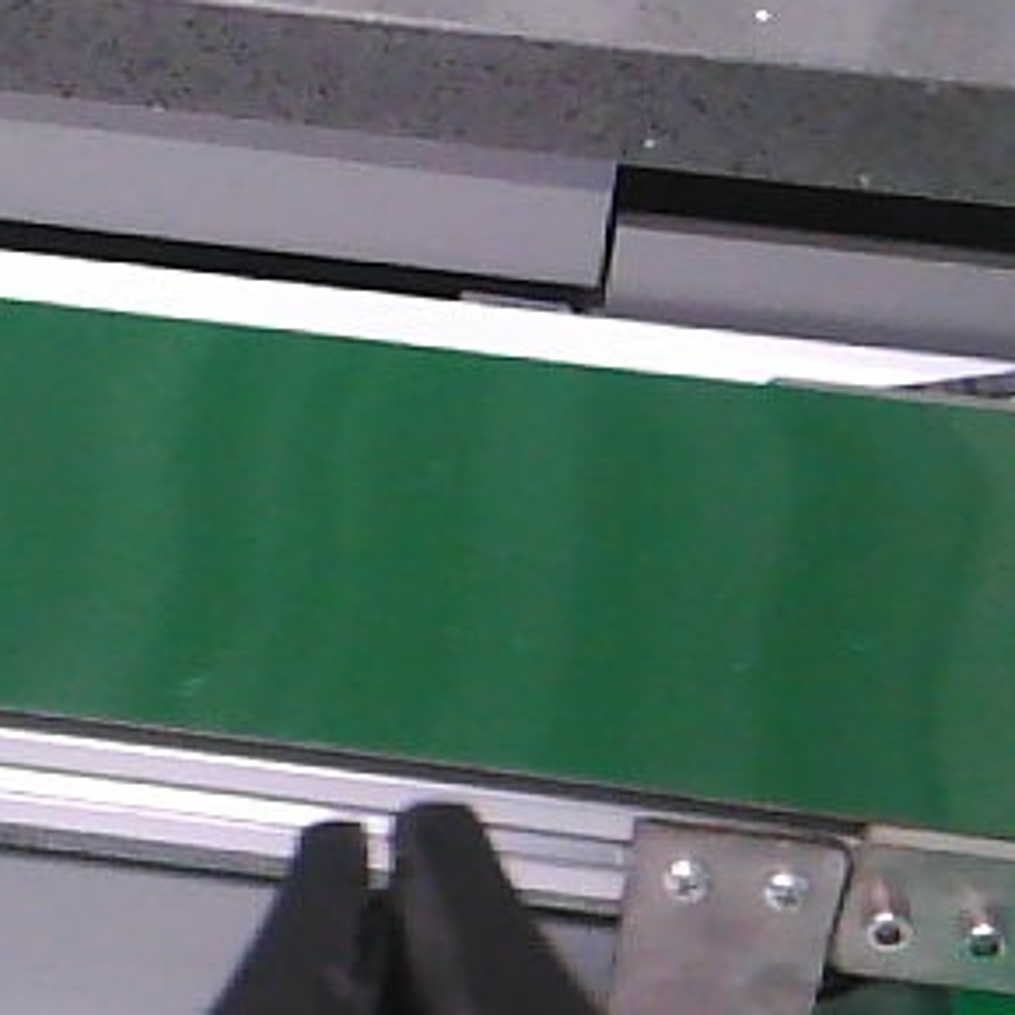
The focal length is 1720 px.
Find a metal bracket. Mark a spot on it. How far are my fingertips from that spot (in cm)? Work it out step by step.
Where the fingertips would meet: pixel (420, 947), depth ≈ 11.7 cm
Metal bracket: pixel (726, 908), depth ≈ 27.6 cm
Forward = object depth − fingertip depth = 27.6 − 11.7 = 15.9 cm
Right of the fingertips ≈ 5.3 cm
Down from the fingertips ≈ 3.7 cm
Distance = √(forward² + right² + down²) = √(15.9² + 5.3² + 3.7²) = 17.2 cm
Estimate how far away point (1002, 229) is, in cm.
57.3
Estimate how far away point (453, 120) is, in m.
0.547
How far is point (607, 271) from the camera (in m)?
0.593
